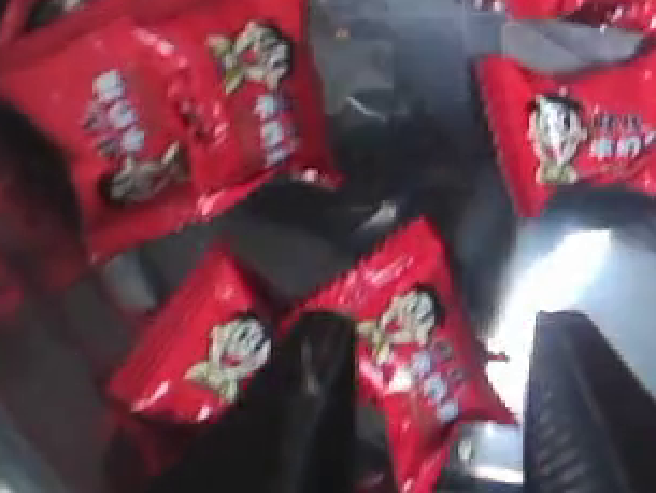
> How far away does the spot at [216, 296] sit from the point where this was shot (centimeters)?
20.4 cm.
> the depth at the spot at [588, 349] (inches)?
4.1 in.
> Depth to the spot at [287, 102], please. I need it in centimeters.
18.9 cm.
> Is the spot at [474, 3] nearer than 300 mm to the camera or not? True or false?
True.
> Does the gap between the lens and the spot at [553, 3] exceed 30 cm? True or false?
False.
